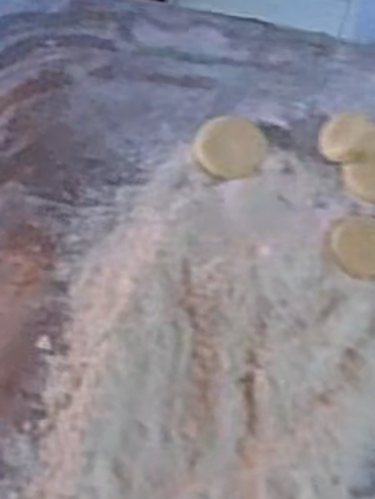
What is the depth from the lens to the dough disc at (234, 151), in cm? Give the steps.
Opposite edges: (192, 147), (268, 147)
True size across the view: about 5.9 cm
Size in the image = 268 - 192 = 76 px
Focal length: about 900 px
Distance = focal length * true size / size in the image = 900 * 5.9 / 76 = 69.9 cm
